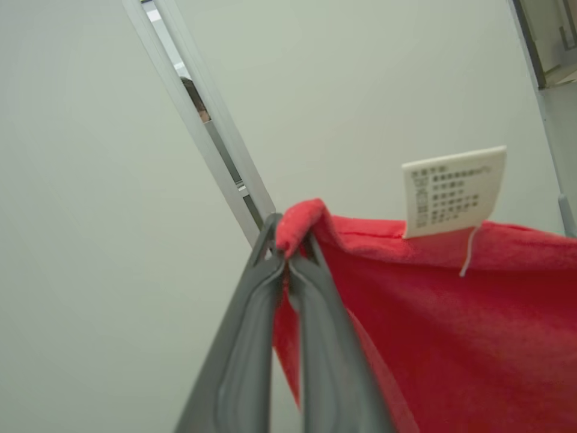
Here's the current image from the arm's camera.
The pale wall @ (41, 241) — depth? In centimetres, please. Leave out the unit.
45.0
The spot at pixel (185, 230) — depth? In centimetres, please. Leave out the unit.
53.9
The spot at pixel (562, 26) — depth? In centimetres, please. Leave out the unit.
312.0
